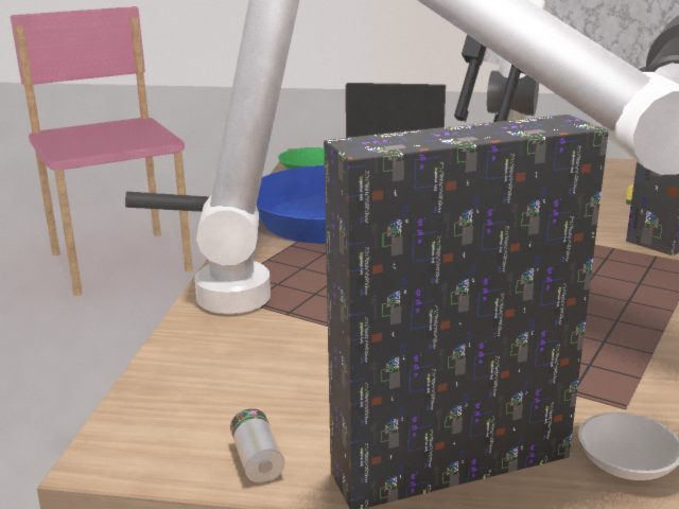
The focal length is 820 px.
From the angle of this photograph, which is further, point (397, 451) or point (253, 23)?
point (253, 23)

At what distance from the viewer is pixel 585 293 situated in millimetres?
633

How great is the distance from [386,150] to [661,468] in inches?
14.18

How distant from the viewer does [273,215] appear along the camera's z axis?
1.12m

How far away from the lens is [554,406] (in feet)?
2.19

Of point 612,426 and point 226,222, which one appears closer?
point 612,426

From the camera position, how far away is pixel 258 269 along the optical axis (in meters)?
0.97

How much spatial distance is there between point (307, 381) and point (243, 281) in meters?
0.18

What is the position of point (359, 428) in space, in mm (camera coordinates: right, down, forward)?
(15, 129, 610)

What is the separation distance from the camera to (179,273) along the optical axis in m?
2.86

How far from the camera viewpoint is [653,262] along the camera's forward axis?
105.8 cm

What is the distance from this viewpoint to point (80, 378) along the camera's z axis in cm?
224.2

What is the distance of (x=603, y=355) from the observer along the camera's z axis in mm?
847

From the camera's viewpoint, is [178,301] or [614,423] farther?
[178,301]

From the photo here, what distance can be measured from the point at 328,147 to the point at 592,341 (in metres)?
0.45

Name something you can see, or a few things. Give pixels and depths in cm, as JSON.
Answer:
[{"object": "battery", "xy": [257, 445], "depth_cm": 66.4}, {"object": "bowl", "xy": [629, 445], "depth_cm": 70.4}, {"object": "box", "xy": [456, 300], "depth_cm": 59.5}]

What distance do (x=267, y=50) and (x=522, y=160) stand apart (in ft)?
1.20

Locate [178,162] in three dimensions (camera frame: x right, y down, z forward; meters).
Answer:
(-0.528, -0.302, 2.709)
